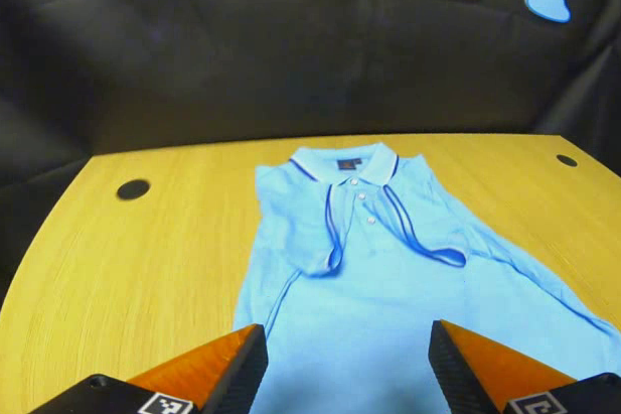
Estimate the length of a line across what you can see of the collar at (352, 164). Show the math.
True size ≈ 14.3 cm
Edge pixels: (294, 164), (397, 164)
Apparent size = 397 - 294 = 103 px
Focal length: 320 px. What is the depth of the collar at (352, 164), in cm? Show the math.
Distance from the camera = focal length × true size / apparent size = 320 × 14.3 / 103 = 44.4 cm
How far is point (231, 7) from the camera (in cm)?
36.3
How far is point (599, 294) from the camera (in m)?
0.284
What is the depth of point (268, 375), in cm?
19.9
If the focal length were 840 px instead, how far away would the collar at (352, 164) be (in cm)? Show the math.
Distance from the camera = focal length × true size / apparent size = 840 × 14.3 / 103 = 116.6 cm
